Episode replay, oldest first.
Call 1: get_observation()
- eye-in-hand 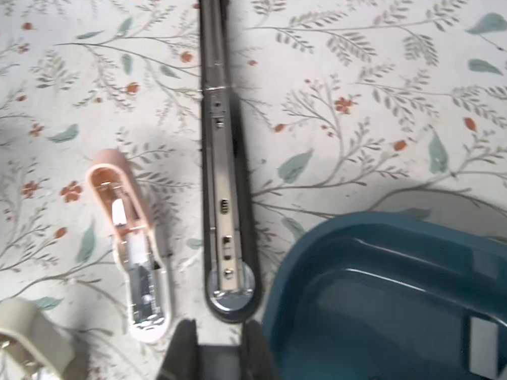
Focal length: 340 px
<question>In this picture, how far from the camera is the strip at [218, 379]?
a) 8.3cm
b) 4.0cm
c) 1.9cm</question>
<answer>a</answer>
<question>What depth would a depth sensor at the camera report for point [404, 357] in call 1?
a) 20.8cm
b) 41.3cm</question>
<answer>a</answer>
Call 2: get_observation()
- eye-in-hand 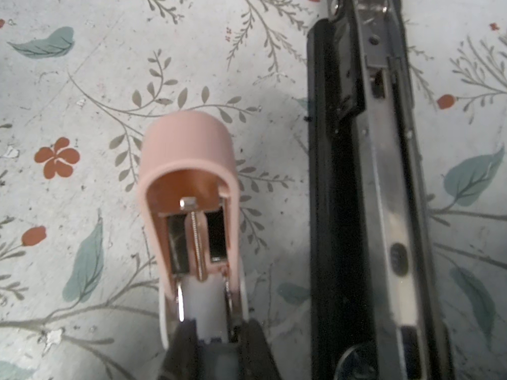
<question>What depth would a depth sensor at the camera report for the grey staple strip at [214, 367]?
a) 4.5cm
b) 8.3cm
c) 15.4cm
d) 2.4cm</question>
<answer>b</answer>
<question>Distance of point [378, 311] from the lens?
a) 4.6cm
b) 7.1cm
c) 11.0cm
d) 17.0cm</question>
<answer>c</answer>
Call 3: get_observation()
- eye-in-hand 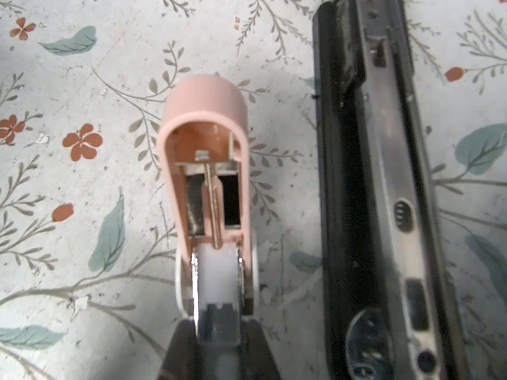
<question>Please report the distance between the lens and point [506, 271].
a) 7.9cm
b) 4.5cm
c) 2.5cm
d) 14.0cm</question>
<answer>d</answer>
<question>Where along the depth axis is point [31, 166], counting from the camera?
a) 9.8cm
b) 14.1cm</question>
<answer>b</answer>
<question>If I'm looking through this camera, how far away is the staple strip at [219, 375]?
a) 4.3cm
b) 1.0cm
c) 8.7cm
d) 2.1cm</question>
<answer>c</answer>
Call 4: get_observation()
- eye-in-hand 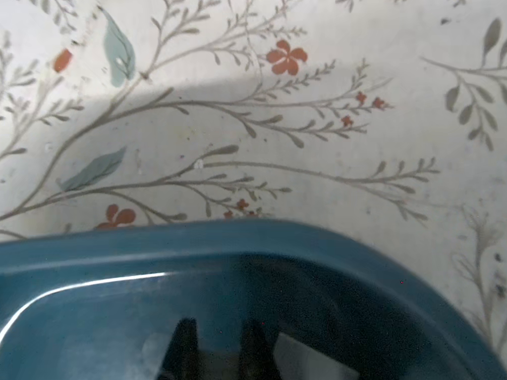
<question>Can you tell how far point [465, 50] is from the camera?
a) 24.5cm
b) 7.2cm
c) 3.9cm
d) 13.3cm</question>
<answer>d</answer>
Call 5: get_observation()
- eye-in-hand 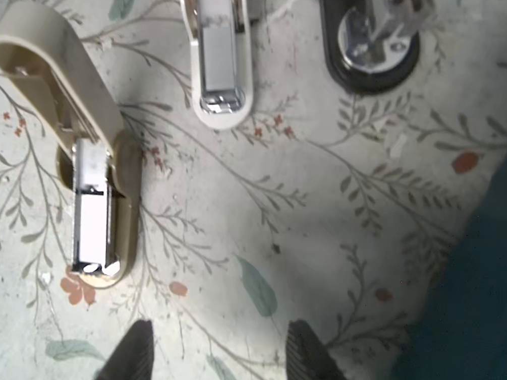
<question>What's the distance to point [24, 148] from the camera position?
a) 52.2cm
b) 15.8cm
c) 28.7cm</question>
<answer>b</answer>
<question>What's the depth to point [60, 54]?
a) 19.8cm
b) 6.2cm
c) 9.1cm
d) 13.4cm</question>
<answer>c</answer>
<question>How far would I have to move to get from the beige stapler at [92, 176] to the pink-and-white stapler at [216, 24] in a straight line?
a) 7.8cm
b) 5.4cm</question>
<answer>a</answer>
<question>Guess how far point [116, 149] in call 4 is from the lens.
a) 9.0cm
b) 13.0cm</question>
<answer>b</answer>
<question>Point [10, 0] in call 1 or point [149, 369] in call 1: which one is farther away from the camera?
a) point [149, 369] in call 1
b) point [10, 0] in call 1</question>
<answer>b</answer>
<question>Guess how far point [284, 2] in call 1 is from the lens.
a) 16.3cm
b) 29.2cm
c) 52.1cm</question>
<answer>b</answer>
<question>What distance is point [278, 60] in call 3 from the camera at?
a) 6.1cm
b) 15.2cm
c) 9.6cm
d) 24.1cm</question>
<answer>b</answer>
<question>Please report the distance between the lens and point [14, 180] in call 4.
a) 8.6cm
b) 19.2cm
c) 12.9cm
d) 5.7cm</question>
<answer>c</answer>
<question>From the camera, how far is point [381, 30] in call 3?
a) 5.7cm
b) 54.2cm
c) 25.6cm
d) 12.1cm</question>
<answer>d</answer>
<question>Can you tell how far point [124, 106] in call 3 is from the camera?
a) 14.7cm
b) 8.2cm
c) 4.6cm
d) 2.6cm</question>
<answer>a</answer>
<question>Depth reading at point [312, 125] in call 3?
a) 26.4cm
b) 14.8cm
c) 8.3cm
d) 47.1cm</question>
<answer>b</answer>
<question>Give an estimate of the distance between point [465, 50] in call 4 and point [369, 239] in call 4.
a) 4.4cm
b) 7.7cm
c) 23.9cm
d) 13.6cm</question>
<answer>b</answer>
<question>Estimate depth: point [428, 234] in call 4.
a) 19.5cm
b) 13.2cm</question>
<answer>b</answer>
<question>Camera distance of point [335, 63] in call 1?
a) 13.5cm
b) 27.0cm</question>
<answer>b</answer>
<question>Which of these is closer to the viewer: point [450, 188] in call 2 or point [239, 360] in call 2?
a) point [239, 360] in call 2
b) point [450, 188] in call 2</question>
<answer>a</answer>
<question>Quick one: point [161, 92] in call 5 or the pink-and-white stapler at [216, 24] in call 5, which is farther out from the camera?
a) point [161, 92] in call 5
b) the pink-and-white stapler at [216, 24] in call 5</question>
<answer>a</answer>
